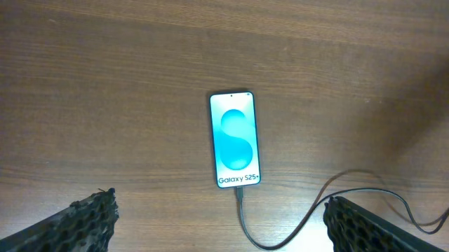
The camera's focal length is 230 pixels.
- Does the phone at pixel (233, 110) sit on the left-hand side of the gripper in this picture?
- Nope
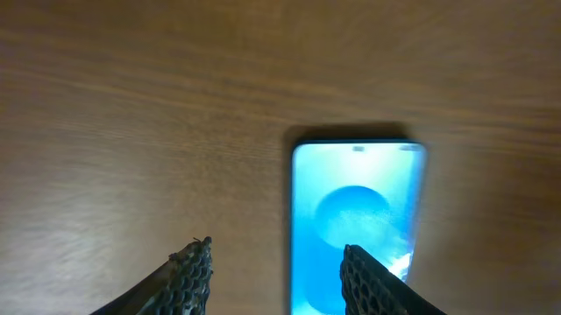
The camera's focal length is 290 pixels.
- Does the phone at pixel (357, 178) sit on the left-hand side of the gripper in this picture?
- Nope
